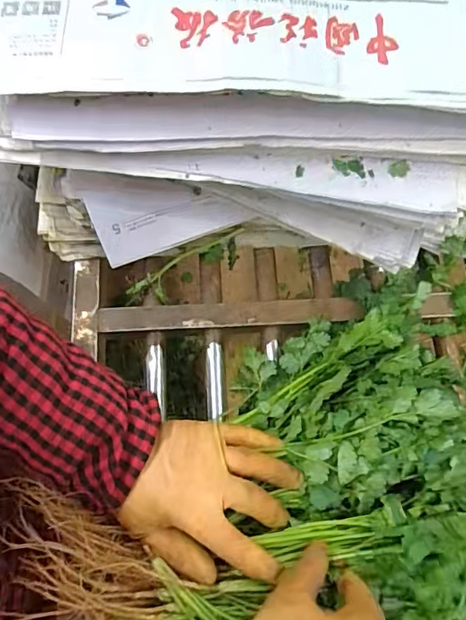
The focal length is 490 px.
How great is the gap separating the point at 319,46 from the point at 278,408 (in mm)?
290

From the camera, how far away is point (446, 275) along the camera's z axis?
1.661 feet

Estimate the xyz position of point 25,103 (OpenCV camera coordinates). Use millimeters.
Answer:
(-151, -152, 350)

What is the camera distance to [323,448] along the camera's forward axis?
39.3 cm

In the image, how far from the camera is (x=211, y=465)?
0.370 metres

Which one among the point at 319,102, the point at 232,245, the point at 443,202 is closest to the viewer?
the point at 319,102

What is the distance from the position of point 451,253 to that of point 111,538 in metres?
0.413

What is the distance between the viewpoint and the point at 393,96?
345 mm

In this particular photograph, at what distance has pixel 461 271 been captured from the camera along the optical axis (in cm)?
50.3

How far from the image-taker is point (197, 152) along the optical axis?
0.379 metres

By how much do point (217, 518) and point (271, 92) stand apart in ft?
1.004

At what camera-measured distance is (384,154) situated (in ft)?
1.263

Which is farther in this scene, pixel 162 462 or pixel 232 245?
pixel 232 245

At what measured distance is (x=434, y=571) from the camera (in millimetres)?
338

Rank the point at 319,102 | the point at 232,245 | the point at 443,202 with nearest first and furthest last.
1. the point at 319,102
2. the point at 443,202
3. the point at 232,245

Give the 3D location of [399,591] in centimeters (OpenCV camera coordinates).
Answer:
(12.3, 20.5, 36.3)

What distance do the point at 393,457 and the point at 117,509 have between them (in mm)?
216

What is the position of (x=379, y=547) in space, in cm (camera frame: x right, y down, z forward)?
(10.9, 17.5, 36.6)

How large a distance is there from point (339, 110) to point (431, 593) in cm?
33.9

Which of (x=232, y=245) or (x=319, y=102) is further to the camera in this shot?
(x=232, y=245)

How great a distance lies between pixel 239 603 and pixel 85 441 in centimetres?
16.4

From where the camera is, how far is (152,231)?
0.462 meters
